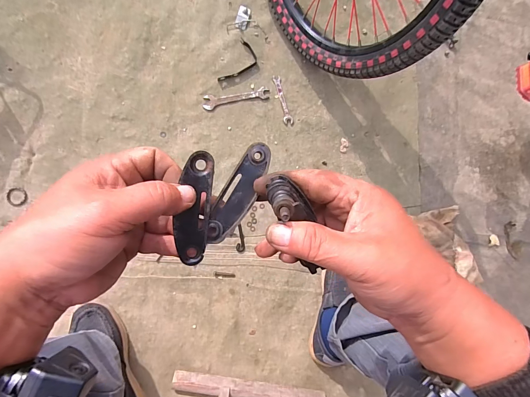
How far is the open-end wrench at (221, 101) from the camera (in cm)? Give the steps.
Edges: (202, 104), (269, 94)
Real size parallel to the image plane ≈ 15.4 cm
Size in pixels = √((269 - 202)² + (104 - 94)²) = 68 px
Focal length ≈ 310 px
Distance from the camera = focal length × real size / size in pixels = 310 × 15.4 / 68 = 70.2 cm
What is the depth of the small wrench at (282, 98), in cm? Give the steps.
Edges: (274, 75), (290, 126)
Real size parallel to the image plane ≈ 12.5 cm
Size in pixels = √((290 - 274)² + (126 - 75)²) = 53 px
Distance from the camera = focal length × real size / size in pixels = 310 × 12.5 / 53 = 73.1 cm
